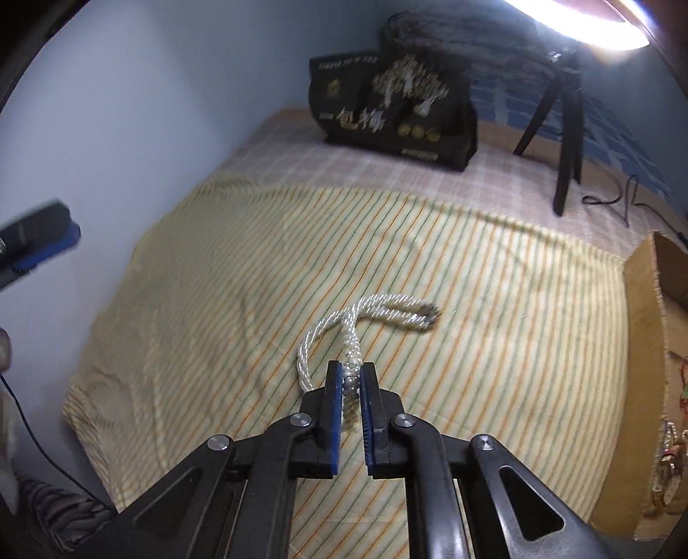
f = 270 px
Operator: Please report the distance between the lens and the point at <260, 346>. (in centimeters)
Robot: 21.0
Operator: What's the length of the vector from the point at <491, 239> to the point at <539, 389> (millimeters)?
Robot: 141
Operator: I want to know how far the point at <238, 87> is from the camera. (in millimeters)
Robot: 366
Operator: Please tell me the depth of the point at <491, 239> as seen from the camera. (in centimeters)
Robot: 21.7
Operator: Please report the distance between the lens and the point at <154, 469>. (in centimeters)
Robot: 16.6
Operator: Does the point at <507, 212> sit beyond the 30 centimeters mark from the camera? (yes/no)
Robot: No
